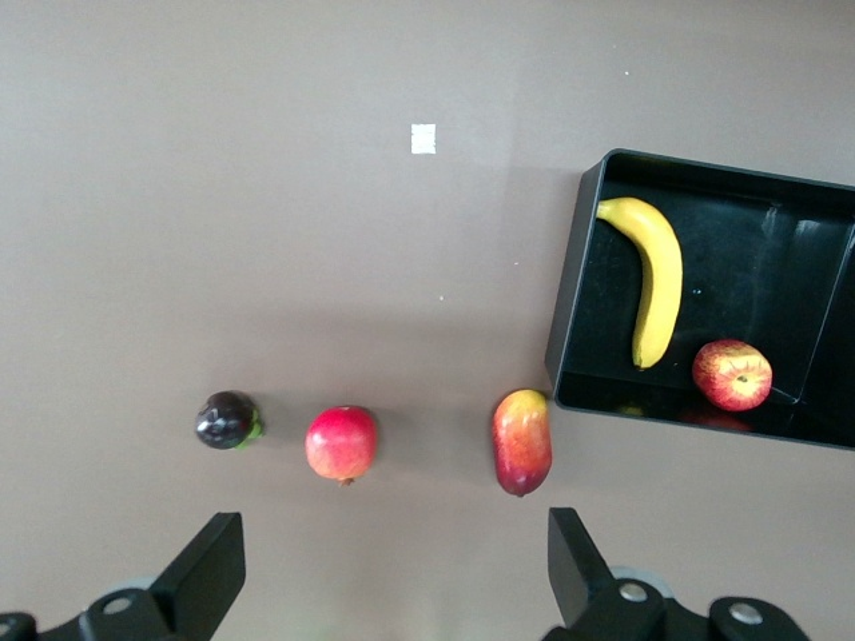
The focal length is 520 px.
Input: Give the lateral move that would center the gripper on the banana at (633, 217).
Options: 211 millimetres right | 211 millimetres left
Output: 211 millimetres right
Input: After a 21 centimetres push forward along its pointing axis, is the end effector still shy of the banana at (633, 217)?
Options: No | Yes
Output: Yes
